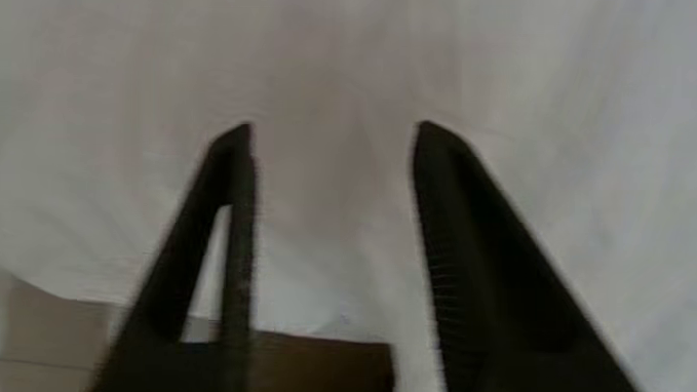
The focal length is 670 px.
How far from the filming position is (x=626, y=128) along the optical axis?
16.4 cm

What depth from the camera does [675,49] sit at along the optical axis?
0.15m

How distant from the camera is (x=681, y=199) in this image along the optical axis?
0.582ft

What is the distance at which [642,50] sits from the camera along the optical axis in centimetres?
15.4

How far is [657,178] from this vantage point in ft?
0.57
